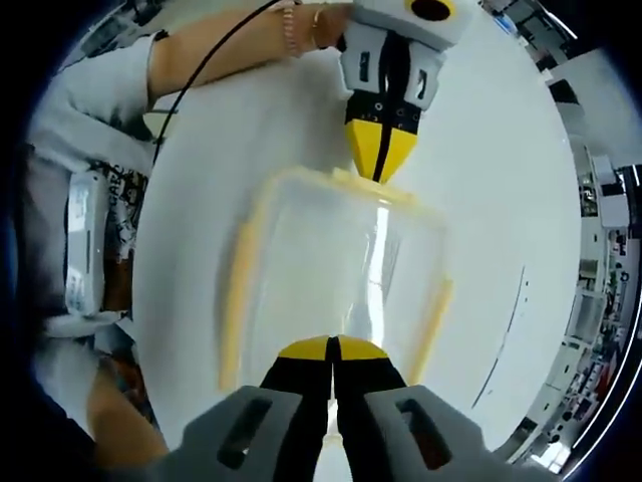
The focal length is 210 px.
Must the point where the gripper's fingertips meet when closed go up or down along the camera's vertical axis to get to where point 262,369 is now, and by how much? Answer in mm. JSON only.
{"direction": "down", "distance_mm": 77}

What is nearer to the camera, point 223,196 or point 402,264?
point 223,196

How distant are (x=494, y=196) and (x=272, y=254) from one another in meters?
0.312

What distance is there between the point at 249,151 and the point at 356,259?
152 mm

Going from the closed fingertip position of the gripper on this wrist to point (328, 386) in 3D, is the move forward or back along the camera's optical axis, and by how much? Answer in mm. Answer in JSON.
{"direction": "back", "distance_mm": 64}

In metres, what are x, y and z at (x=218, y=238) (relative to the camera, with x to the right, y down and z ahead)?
(-0.109, -0.006, 0.180)

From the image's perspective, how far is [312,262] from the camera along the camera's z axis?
197 mm

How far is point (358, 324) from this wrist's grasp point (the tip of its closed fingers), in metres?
0.084

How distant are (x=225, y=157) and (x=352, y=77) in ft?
0.469

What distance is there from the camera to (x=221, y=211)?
0.180 m

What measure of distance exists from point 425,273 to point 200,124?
30.5 centimetres

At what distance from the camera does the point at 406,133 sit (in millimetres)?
126

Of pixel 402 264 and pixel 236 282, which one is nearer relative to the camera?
pixel 236 282

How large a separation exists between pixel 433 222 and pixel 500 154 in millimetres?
213

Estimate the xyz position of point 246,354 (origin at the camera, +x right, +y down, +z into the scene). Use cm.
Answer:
(-9.0, 11.5, 18.5)

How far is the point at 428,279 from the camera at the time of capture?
221mm

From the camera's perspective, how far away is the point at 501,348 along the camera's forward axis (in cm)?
25.9

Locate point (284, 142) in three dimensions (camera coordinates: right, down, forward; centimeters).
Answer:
(-4.9, -10.3, 19.0)

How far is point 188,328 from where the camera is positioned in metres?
0.173

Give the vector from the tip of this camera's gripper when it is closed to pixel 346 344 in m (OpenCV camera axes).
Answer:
(-0.005, -0.006, -0.032)

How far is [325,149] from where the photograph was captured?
0.649 ft

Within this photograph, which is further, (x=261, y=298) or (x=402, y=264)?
(x=402, y=264)

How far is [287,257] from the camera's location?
193mm

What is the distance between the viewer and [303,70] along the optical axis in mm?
192

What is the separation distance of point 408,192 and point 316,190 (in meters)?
0.099
